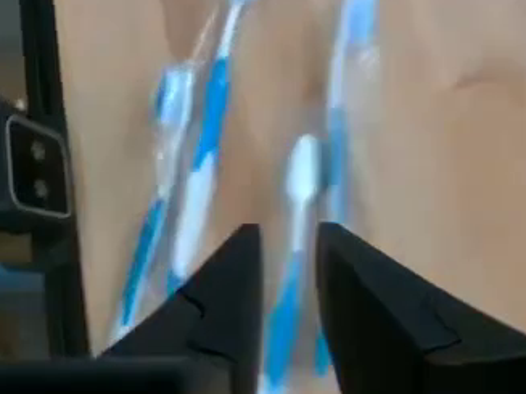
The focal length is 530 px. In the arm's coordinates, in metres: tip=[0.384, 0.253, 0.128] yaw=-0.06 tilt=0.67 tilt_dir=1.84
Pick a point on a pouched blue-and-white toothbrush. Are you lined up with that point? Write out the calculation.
Pouched blue-and-white toothbrush: pixel (356, 23)
Going straight down, the gripper lands at: (345, 278)
Gap right in the picture ≈ 0.011 m
Gap up in the picture ≈ 0.125 m
Picture right, in the arm's axes = (cos(yaw), sin(yaw)) = (cos(-0.06), sin(-0.06)) = (0.998, -0.060)
Picture up, in the arm's axes = (-sin(yaw), cos(yaw)) = (0.060, 0.998)
Move = gap right × picture right + gap up × picture up = 0.011 × (0.998, -0.060) + 0.125 × (0.060, 0.998) = (0.018, 0.124) m
New position = tip + move = (0.384, 0.253) + (0.018, 0.124) = (0.402, 0.377) m
Length of the move = √(0.018² + 0.124²) = 0.125 m
Lined up (within 0.02 m)? 0.125 ≥ 0.02, so no
